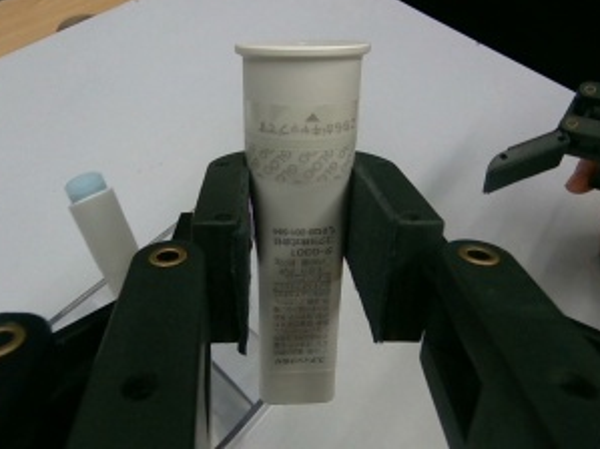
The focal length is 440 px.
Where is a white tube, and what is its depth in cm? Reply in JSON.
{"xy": [97, 211], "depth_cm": 11.6}
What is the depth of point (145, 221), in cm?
26.9
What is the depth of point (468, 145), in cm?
33.2
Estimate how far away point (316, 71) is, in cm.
8.7
